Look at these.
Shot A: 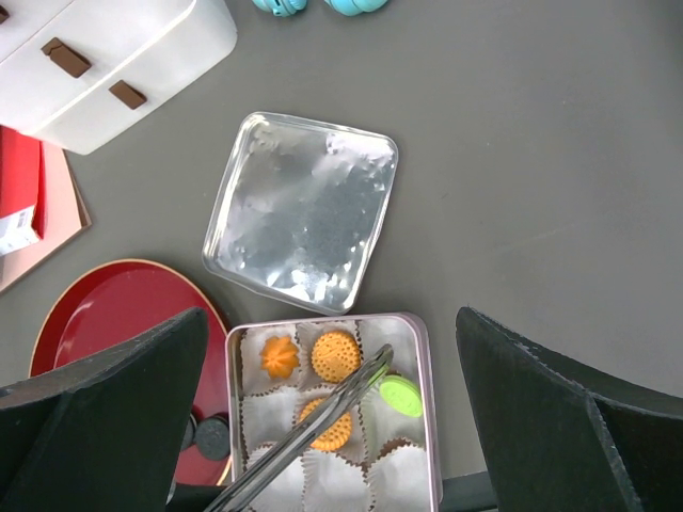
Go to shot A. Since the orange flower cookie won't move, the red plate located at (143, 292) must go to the right in the image to meet it.
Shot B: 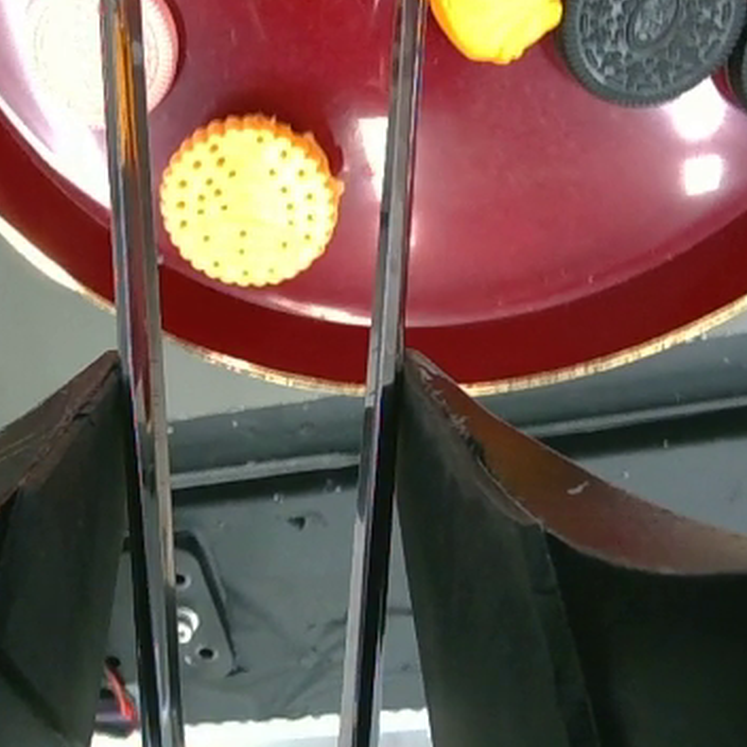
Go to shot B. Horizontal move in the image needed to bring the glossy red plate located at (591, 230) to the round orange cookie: left.
